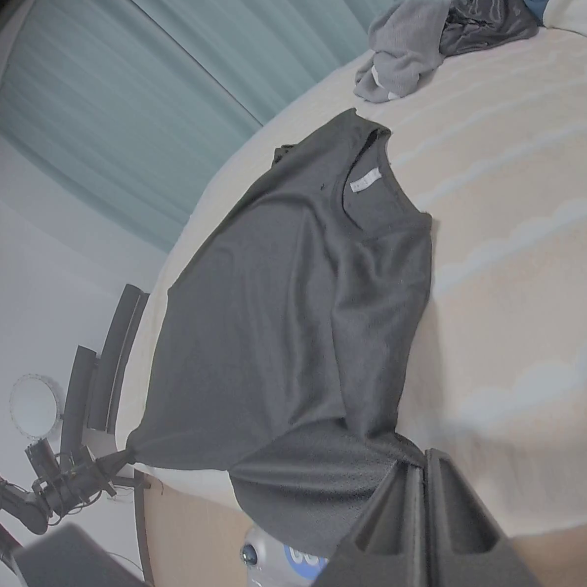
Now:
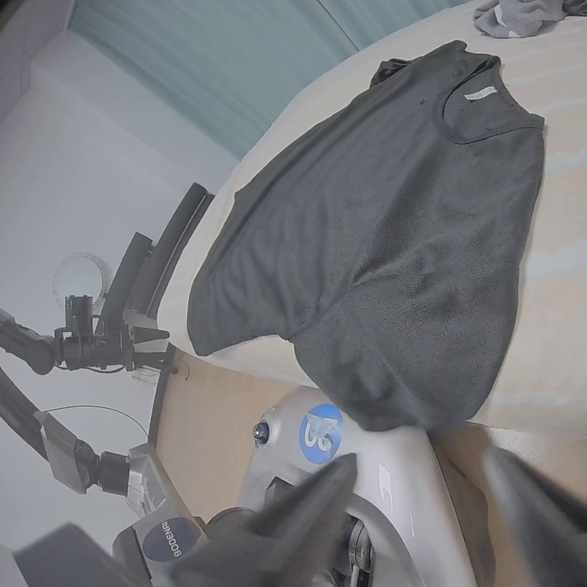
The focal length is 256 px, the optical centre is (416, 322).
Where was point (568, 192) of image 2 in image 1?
[462, 321]
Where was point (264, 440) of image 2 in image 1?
[254, 562]
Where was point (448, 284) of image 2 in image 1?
[357, 462]
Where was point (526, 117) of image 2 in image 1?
[412, 211]
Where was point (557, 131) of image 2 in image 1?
[442, 228]
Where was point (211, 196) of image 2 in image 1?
[146, 295]
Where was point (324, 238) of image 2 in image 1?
[241, 390]
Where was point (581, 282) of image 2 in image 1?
[489, 439]
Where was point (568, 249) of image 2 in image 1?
[470, 401]
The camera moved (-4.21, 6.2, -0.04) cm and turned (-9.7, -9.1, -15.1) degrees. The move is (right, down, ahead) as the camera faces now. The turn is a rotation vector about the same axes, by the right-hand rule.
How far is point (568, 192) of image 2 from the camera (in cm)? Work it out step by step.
In image 1: (462, 321)
Lens distortion: too large to triangulate
Estimated depth ≈ 12.6 cm
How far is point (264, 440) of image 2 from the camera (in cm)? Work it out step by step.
In image 1: (254, 562)
Lens distortion: too large to triangulate
Estimated depth ≈ 40.3 cm
